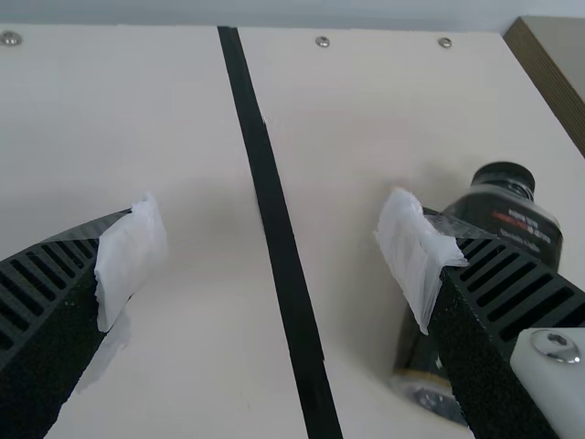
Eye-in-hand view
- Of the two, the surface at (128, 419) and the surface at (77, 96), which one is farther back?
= surface at (77, 96)
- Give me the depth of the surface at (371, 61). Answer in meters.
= 0.34
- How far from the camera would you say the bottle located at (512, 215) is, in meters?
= 0.19
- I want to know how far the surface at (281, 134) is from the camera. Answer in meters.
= 0.28
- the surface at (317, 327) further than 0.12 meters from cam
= yes
